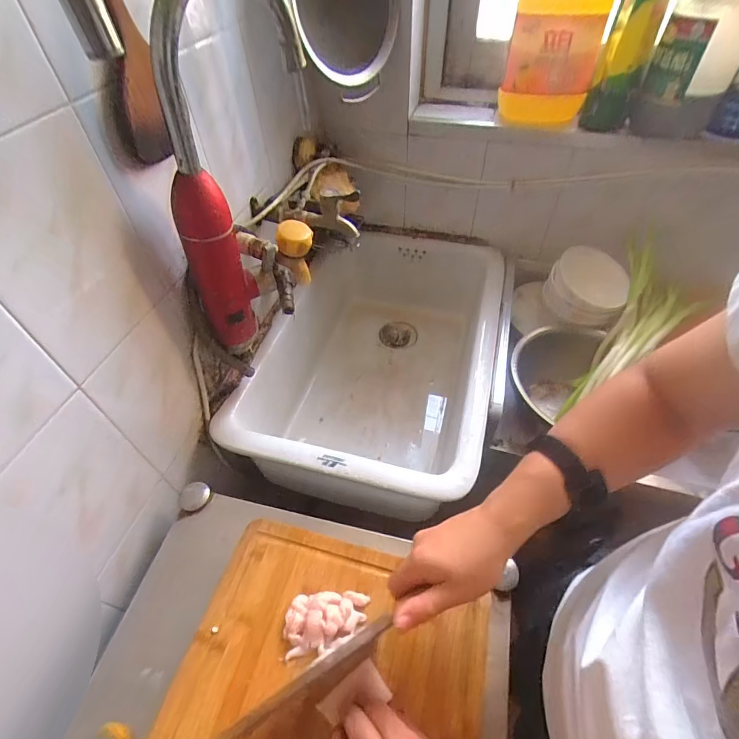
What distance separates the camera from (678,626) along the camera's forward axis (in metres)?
0.25

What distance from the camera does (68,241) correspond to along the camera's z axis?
14.39 inches

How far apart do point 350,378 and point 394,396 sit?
10.1cm

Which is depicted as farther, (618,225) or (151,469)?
(618,225)

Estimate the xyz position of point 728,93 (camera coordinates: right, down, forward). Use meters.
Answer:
(0.560, -0.432, 0.642)

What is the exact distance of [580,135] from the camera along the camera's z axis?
2.395ft

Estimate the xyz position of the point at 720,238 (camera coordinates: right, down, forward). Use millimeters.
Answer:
(644, -240, 755)

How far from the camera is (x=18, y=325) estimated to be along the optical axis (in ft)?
1.11

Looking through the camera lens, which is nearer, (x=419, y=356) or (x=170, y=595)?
(x=170, y=595)

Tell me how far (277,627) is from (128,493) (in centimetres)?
24.2

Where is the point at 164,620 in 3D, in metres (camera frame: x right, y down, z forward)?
(-0.232, 0.285, 0.466)

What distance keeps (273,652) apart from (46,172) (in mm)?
491

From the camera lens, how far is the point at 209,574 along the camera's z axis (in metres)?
0.50

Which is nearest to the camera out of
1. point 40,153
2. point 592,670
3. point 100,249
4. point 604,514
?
point 592,670

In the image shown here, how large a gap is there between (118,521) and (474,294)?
31.05 inches

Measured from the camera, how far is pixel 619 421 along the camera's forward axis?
36.9 cm

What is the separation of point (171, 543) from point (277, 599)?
0.16 m

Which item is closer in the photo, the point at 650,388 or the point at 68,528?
the point at 650,388

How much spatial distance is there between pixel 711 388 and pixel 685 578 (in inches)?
6.42

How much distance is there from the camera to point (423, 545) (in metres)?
0.37

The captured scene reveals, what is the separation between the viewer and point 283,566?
46.9 cm

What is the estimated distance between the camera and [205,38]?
454 millimetres

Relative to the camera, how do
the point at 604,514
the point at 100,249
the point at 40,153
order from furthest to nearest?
the point at 604,514, the point at 100,249, the point at 40,153
